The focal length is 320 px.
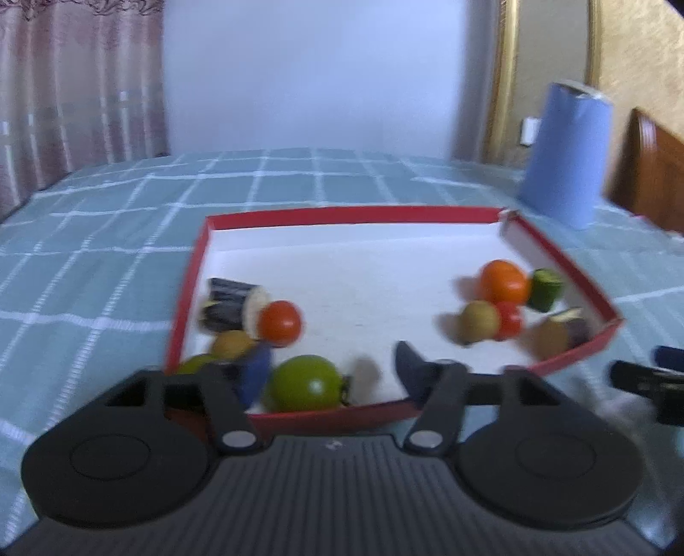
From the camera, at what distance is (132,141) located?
1004 millimetres

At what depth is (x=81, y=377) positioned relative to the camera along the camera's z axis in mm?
146

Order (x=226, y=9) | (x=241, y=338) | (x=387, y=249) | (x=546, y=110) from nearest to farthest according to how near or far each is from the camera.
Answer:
(x=241, y=338)
(x=387, y=249)
(x=546, y=110)
(x=226, y=9)

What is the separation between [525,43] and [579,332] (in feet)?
3.295

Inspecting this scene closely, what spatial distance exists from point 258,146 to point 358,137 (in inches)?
14.71

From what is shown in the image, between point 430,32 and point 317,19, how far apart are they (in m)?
0.378

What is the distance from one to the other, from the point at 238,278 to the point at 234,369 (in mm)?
151

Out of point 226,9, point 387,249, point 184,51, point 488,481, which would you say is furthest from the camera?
point 184,51

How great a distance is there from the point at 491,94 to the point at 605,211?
51.0 centimetres

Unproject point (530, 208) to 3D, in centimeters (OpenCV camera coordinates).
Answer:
(32.6, -10.4, 44.8)

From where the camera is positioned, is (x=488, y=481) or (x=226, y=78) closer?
(x=488, y=481)

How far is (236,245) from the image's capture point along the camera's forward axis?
274 millimetres

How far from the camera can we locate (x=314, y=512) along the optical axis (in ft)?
0.135

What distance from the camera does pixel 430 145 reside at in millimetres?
1015

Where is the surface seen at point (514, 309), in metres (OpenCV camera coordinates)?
(0.128, 0.028, 0.198)

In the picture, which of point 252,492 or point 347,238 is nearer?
point 252,492

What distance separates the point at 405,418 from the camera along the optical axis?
0.460ft

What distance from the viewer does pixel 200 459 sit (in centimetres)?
5.1

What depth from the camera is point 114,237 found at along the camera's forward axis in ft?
0.937

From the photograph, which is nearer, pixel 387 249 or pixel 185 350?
pixel 185 350

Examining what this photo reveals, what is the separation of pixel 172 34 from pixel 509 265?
4.468 feet

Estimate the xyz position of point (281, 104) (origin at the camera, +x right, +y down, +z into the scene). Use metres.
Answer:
(-0.185, -0.586, 1.011)

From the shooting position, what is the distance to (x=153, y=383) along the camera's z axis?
3.13 inches
